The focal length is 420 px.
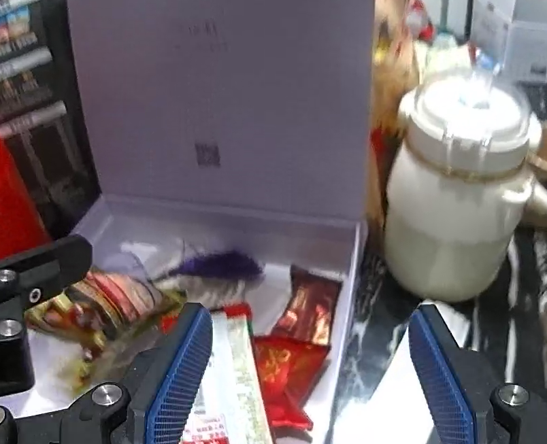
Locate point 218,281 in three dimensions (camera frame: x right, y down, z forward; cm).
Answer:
(-4.1, 4.4, 30.6)

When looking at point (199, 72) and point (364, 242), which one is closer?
point (199, 72)

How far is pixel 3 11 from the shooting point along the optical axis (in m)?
0.258

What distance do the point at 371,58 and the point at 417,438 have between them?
222 mm

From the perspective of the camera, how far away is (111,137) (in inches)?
12.10

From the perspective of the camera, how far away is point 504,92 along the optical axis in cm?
21.8

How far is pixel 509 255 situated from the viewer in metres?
0.322

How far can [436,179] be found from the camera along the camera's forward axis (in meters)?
0.232

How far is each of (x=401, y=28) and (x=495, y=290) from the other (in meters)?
0.213

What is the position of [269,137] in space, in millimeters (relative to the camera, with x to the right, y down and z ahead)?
(-3, -55, 270)

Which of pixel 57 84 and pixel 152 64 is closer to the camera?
pixel 152 64

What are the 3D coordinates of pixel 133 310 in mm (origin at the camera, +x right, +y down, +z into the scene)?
(-84, 53, 238)

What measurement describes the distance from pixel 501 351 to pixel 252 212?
0.209 m

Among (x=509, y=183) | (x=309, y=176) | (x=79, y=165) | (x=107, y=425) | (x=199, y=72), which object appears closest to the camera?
(x=107, y=425)

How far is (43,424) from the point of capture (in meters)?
0.075

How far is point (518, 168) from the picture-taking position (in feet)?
0.717

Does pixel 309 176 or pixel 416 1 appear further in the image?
pixel 416 1

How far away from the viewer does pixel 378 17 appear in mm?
212

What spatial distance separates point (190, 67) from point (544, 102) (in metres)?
0.547

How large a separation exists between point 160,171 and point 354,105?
156 mm

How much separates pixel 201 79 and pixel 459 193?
0.176 metres

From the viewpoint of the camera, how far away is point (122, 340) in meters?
0.232

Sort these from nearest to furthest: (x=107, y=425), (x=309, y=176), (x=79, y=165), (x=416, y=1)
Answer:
(x=107, y=425)
(x=309, y=176)
(x=79, y=165)
(x=416, y=1)
